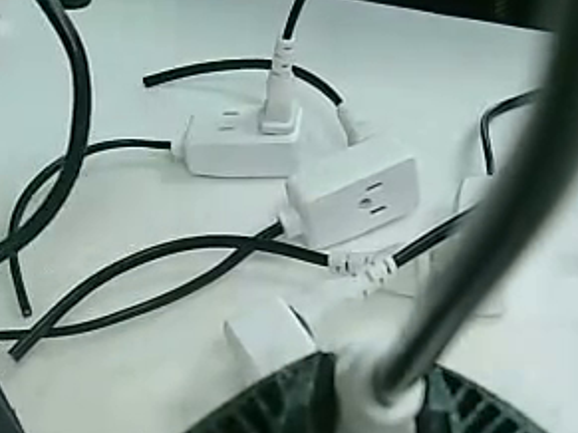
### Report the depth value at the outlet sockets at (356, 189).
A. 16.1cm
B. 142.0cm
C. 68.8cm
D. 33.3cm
D.

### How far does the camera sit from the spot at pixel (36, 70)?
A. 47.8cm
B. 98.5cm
A.

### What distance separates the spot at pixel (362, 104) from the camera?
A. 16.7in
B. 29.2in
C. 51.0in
A.

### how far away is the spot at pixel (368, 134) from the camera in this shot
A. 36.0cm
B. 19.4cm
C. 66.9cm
A.

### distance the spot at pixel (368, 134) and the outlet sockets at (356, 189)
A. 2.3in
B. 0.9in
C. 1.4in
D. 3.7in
C.

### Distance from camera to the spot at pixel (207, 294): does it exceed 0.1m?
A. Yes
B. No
A.

